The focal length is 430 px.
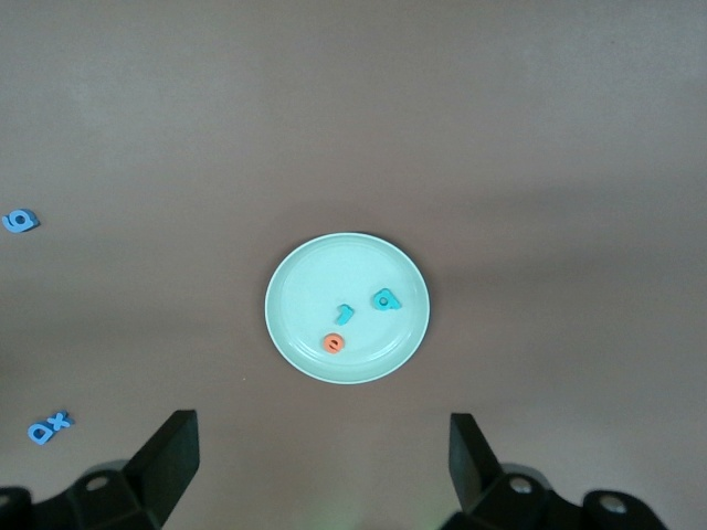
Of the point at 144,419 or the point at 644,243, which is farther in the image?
the point at 144,419

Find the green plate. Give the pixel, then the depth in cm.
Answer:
(287, 332), 54.1 cm

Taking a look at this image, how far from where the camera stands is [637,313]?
1.789ft

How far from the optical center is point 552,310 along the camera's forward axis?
544 millimetres

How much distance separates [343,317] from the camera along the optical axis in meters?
0.535

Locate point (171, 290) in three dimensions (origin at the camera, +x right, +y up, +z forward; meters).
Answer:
(-0.231, -0.030, 0.533)

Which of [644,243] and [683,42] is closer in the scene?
[683,42]

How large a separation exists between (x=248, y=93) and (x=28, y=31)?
0.233m

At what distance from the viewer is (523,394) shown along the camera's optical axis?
1.908 ft

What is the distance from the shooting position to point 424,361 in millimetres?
565

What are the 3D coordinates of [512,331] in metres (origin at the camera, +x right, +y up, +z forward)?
(0.202, -0.084, 0.552)

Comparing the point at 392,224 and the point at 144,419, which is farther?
the point at 144,419

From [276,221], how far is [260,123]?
112 mm

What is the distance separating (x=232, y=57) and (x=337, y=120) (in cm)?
12.9

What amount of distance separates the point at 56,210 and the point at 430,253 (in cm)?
44.7

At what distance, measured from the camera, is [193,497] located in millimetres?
633

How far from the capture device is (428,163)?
1.602ft

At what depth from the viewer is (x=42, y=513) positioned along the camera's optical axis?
0.101m
